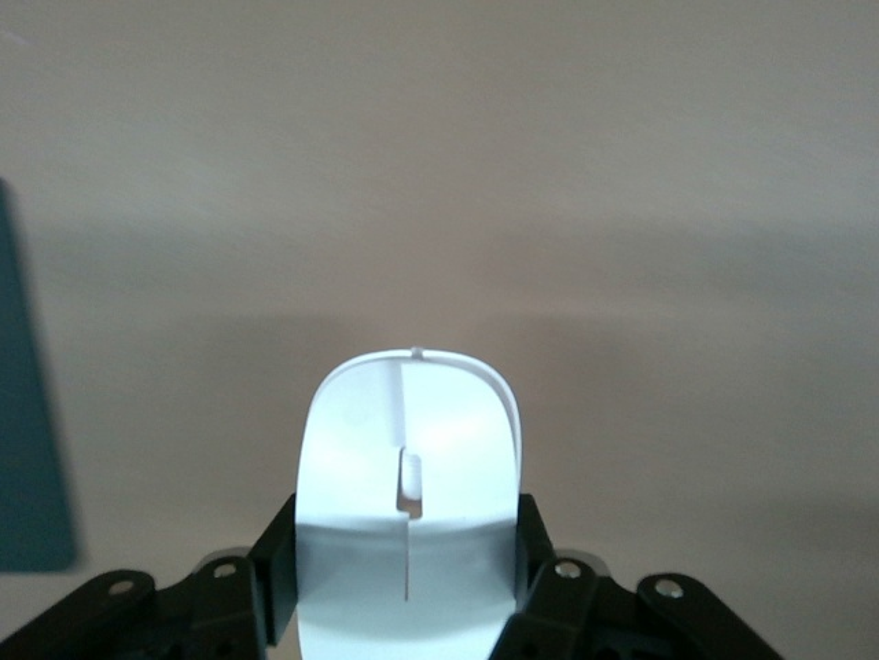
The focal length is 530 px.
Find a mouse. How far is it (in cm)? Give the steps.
Pixel: (407, 481)
Opposite edges: (295, 503), (517, 503)
Span in the image = 517 - 295 = 222 px
True span ≈ 5.5 cm
Distance from the camera = focal length × true span / span in the image = 530 × 5.5 / 222 = 13.1 cm
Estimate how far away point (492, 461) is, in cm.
13.1
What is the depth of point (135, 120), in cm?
23.6
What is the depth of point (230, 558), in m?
0.120
